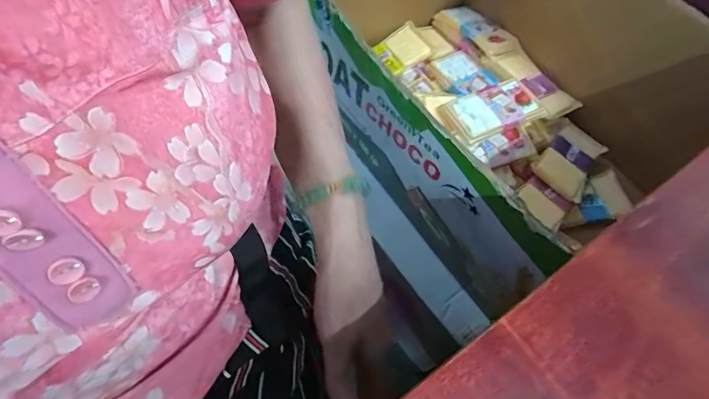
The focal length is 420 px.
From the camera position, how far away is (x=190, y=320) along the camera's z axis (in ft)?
0.803

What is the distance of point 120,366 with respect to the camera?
221 millimetres

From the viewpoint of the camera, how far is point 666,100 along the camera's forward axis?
0.585 metres

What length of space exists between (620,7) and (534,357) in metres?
0.611

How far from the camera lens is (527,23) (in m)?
0.756

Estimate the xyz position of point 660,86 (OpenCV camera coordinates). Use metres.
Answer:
(0.420, -0.155, 0.586)

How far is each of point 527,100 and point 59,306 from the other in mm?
615

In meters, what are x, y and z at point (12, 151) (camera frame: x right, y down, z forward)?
(-0.113, -0.016, 0.136)

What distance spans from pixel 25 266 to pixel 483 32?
2.365 feet

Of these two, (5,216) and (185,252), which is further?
(185,252)

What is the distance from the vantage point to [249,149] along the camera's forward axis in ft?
0.728

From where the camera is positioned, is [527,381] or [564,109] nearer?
[527,381]

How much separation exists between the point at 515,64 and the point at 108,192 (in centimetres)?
67.2

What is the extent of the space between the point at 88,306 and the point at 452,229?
0.402 metres

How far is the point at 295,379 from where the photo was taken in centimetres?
31.2

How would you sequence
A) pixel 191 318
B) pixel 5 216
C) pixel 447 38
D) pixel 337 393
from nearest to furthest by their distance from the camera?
pixel 5 216 → pixel 191 318 → pixel 337 393 → pixel 447 38

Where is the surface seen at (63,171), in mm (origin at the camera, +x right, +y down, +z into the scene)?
(-107, -10, 152)

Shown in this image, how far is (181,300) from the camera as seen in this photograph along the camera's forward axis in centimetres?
23.8

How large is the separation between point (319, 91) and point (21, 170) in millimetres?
198

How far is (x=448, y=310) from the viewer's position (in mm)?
593

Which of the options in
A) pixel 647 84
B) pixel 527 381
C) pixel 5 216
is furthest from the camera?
pixel 647 84

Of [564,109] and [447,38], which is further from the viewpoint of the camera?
[447,38]

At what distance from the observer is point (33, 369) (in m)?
0.181
